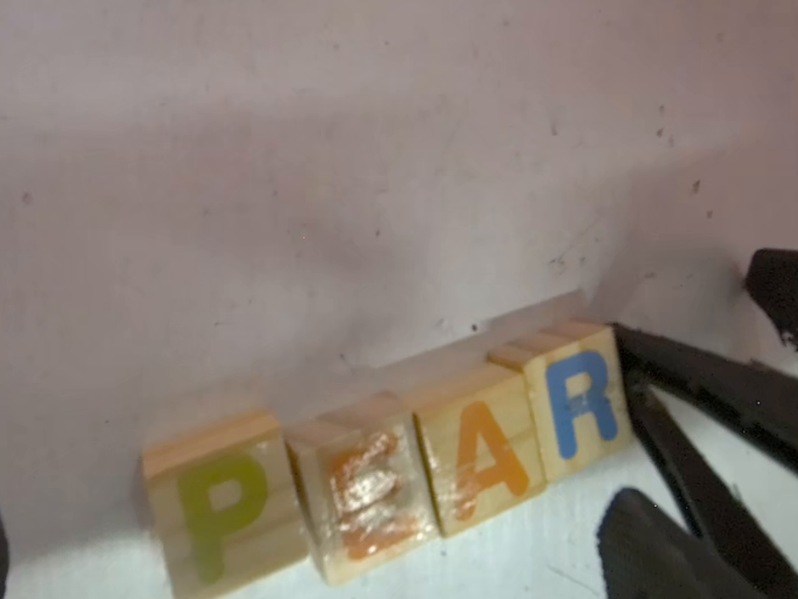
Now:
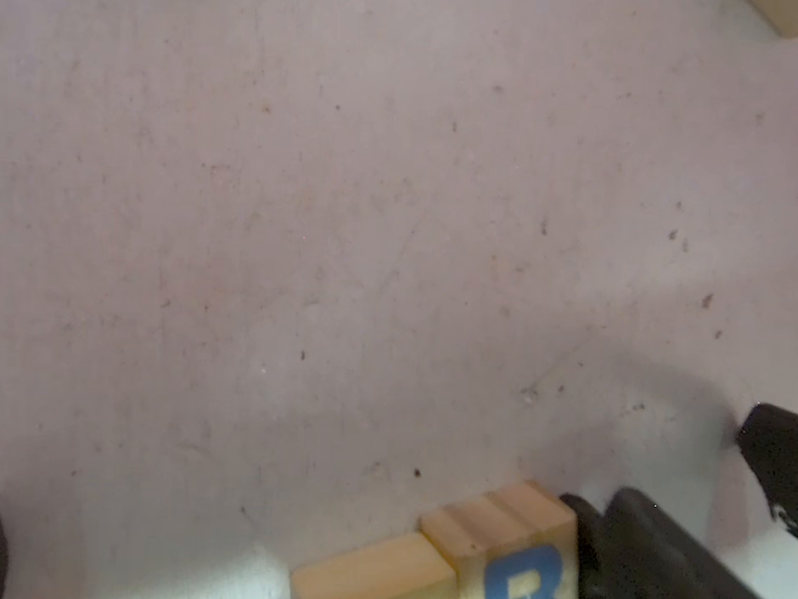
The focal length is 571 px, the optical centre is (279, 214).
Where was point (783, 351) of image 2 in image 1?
[768, 227]
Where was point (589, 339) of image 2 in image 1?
[601, 218]
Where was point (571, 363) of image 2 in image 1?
[589, 238]
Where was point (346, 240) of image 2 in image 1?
[402, 142]
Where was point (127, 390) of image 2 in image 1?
[251, 260]
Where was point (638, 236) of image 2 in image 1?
[631, 134]
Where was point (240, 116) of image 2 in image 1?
[317, 52]
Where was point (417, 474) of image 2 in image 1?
[474, 328]
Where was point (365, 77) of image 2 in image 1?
[405, 19]
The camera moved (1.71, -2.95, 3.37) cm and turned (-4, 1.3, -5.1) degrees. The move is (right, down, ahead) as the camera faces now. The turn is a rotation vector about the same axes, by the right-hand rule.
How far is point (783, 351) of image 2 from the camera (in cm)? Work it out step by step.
Same point in image 1: (768, 227)
Lens distortion: small, but non-square pixels can throw off triangulation
Depth ≈ 15.2 cm
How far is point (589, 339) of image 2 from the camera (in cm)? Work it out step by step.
Same point in image 1: (601, 218)
Lens distortion: small, but non-square pixels can throw off triangulation
Depth ≈ 13.2 cm
